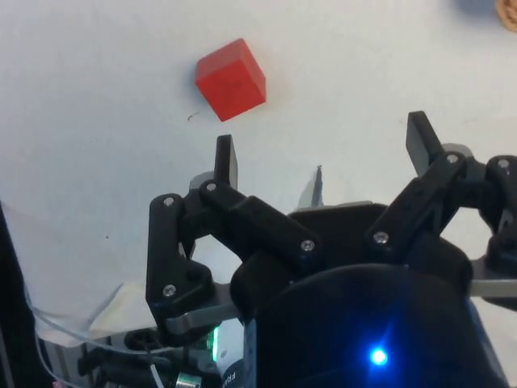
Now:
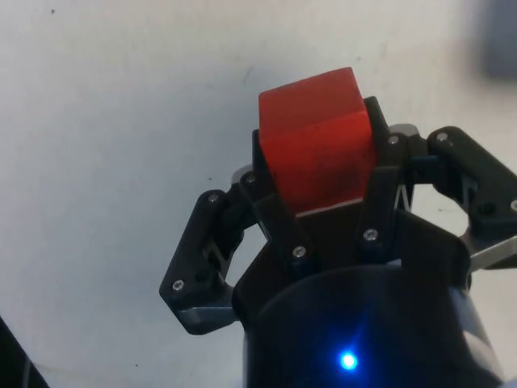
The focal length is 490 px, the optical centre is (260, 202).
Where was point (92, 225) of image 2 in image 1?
[103, 83]
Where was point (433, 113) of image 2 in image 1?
[415, 31]
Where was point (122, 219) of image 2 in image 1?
[132, 82]
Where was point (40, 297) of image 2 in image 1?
[34, 150]
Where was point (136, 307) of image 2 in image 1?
[123, 176]
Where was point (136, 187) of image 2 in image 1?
[154, 52]
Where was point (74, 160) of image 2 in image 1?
[105, 13]
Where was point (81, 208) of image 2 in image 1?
[97, 64]
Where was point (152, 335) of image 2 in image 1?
[129, 208]
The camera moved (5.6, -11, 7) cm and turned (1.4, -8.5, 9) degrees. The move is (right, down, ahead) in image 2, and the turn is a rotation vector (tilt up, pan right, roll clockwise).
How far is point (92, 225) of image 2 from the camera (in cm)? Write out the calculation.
In image 1: (103, 83)
Lens distortion: small
Without the rotation = (103, 83) rotated by (-1.4, 8.5, -9) degrees = (166, 119)
Parallax in y = 119 - 225 = -106 px
Pixels from centre = 119 - 202 = -83 px
Depth = (focal length * move down - pixels from centre * move ahead) / parallax = (490 * (-11) - (-83) * 7) / (-106) = (-5390 - (-581)) / (-106) = -4809 / (-106) = 45.4 cm
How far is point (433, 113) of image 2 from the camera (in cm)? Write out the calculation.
In image 1: (415, 31)
Lens distortion: small
Without the rotation = (415, 31) rotated by (-1.4, 8.5, -9) degrees = (467, 6)
Parallax in y = 6 - 113 = -107 px
Pixels from centre = 6 - 202 = -196 px
Depth = (focal length * move down - pixels from centre * move ahead) / parallax = (490 * (-11) - (-196) * 7) / (-107) = (-5390 - (-1372)) / (-107) = -4018 / (-107) = 37.6 cm
